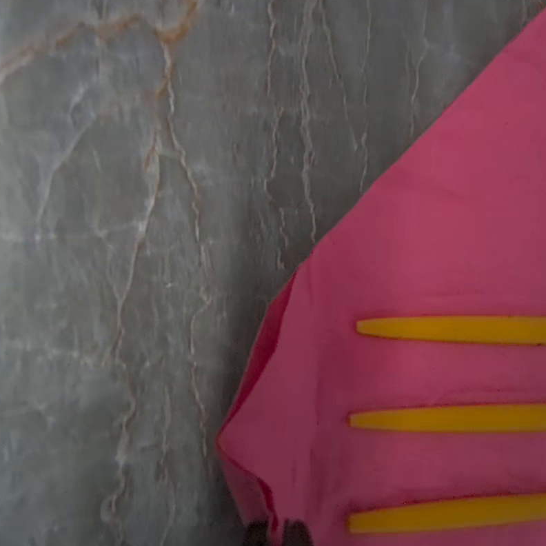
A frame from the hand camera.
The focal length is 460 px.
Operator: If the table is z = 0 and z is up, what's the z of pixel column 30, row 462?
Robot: 0 millimetres.
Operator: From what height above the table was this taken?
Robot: 121 millimetres.
